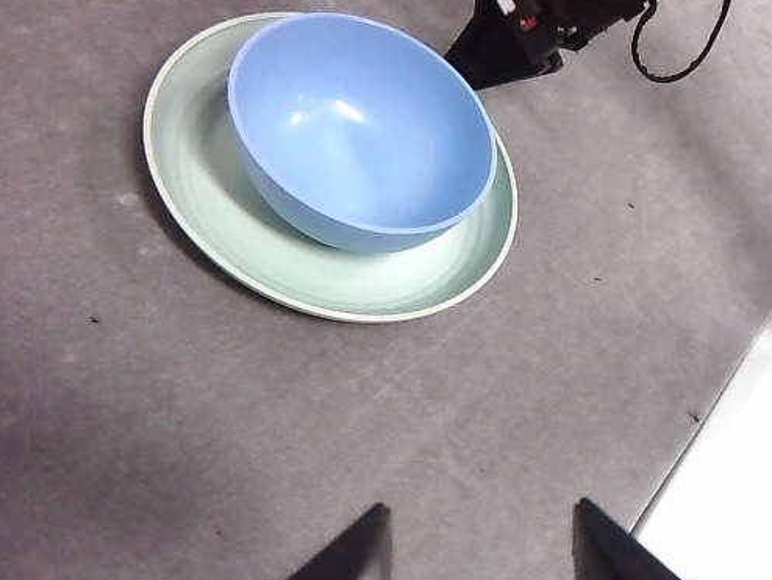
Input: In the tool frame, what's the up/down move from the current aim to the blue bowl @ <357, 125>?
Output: up by 0.049 metres
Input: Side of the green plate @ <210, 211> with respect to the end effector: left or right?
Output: left
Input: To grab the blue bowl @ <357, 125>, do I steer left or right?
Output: left
